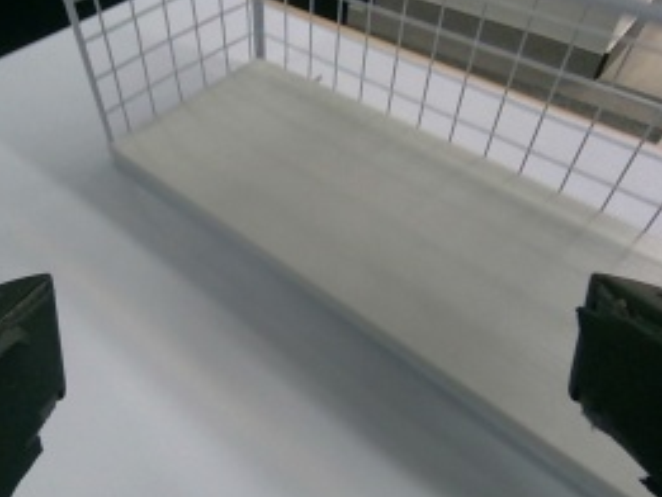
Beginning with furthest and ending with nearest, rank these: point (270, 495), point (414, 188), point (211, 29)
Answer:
point (211, 29) → point (414, 188) → point (270, 495)

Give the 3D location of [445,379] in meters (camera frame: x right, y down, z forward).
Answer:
(0.053, 0.062, 0.269)

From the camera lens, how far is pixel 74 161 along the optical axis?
0.381m

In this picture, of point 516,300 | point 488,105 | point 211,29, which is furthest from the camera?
point 211,29

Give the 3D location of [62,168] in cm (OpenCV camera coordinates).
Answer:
(-19.3, -5.8, 37.6)

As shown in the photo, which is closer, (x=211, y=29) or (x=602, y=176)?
(x=602, y=176)

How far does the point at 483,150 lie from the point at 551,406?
0.648ft

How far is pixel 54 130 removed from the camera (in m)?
0.403

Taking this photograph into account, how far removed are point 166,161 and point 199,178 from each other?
0.030 m

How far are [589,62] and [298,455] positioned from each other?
1.726 m

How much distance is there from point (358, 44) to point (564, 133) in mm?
187

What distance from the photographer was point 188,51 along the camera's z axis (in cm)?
47.5

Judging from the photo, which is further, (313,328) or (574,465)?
(313,328)

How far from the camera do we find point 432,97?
1.437ft

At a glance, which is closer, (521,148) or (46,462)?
(46,462)

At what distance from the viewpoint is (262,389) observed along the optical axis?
27.3 cm

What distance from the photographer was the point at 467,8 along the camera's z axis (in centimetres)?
178.0

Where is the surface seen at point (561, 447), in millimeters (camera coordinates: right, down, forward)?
(98, 85, 246)

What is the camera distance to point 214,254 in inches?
12.97

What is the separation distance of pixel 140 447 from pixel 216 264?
11.4 centimetres

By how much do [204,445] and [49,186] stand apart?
8.70 inches

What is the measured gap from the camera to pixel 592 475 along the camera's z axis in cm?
24.0

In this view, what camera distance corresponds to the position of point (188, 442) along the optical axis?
0.832 ft
